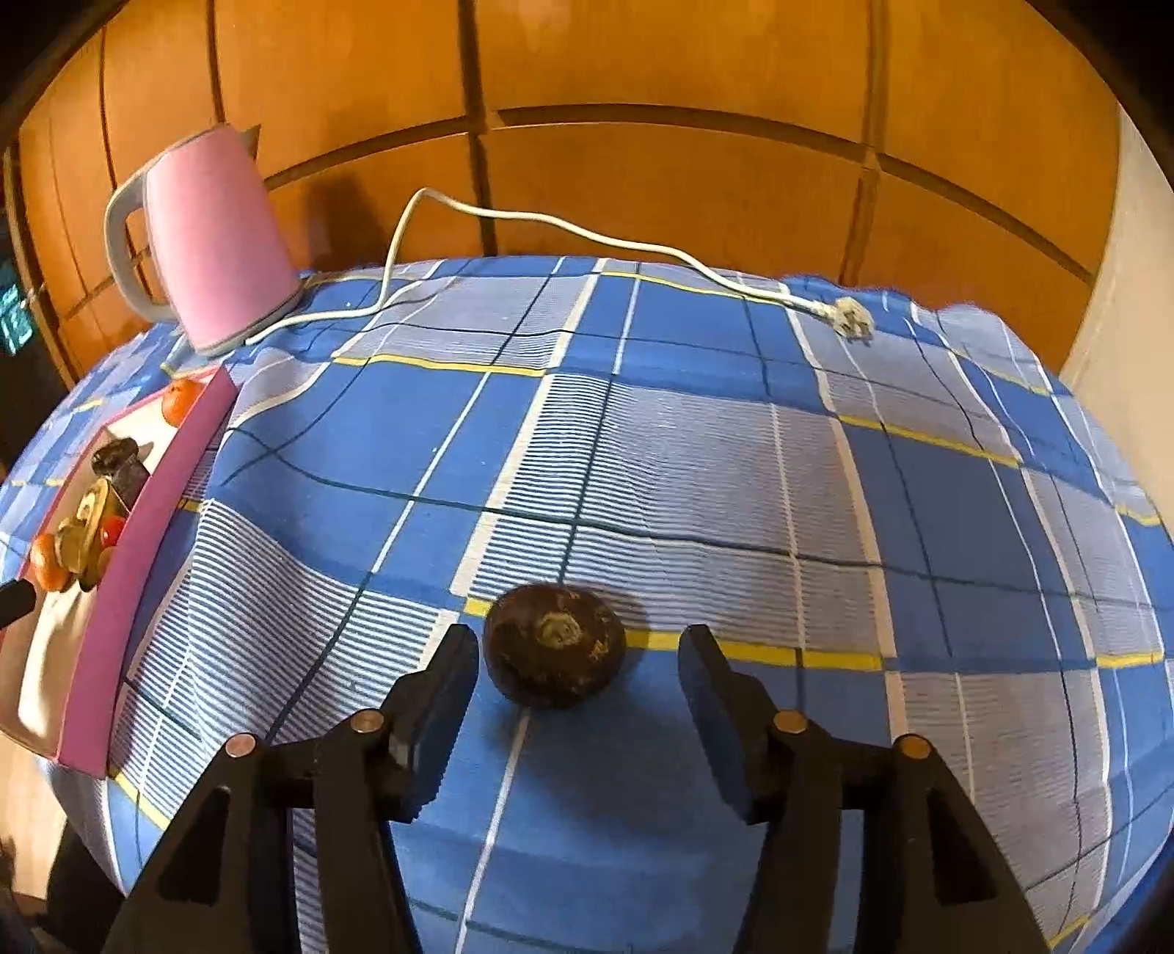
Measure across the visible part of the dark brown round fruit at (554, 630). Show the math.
Actual size: about 3.8 cm
Endpoints: (554, 585), (554, 707)
Size in the image = 707 - 585 = 122 px
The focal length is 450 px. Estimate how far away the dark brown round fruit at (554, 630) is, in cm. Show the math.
Depth = focal length * actual size / size in the image = 450 * 3.8 / 122 = 14.0 cm
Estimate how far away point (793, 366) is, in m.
0.266
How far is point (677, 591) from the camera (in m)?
0.166
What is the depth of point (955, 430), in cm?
22.8
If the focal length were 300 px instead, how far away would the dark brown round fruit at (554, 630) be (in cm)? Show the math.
Depth = focal length * actual size / size in the image = 300 * 3.8 / 122 = 9.3 cm
